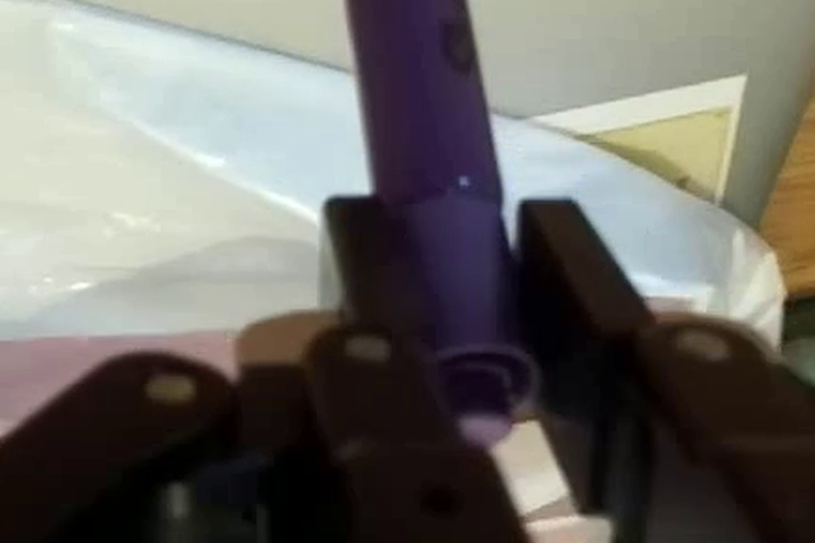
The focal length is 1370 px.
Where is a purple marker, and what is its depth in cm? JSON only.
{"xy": [409, 19], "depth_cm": 17.6}
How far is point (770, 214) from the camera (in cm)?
43.6
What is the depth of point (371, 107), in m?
0.17
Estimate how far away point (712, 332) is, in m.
0.13
